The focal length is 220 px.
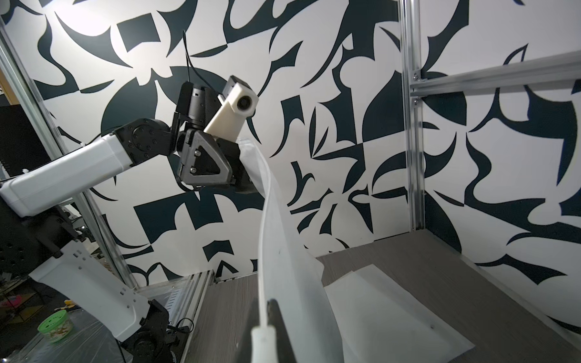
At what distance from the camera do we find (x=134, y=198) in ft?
2.108

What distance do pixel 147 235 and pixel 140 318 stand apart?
0.350 m

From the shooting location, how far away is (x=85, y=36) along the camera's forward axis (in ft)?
1.684

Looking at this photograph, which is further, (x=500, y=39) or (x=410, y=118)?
(x=410, y=118)

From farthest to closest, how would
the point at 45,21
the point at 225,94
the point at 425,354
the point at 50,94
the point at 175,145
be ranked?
the point at 50,94
the point at 45,21
the point at 425,354
the point at 175,145
the point at 225,94

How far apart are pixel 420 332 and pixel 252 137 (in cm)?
57.6

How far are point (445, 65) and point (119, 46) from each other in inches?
31.74

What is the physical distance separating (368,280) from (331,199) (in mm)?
247

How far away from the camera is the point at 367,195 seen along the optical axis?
739mm

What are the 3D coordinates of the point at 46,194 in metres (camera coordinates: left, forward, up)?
(0.373, 0.299, -0.018)

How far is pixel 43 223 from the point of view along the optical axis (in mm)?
317

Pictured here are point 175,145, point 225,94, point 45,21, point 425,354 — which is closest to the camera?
point 225,94

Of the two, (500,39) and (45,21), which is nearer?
(500,39)

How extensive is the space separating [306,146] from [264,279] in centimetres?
59.6

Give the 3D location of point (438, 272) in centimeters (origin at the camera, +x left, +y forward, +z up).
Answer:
(-35.8, 56.1, -20.9)

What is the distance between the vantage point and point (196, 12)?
0.534 m

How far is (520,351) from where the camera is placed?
0.393m

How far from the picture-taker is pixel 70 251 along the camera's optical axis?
33.9 centimetres

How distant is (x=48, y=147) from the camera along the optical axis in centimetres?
55.5

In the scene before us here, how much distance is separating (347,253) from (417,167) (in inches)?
12.99

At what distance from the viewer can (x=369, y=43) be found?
0.608 metres

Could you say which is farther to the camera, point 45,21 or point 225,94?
point 45,21

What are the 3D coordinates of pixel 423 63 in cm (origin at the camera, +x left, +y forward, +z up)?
(-34.7, 61.1, 29.0)
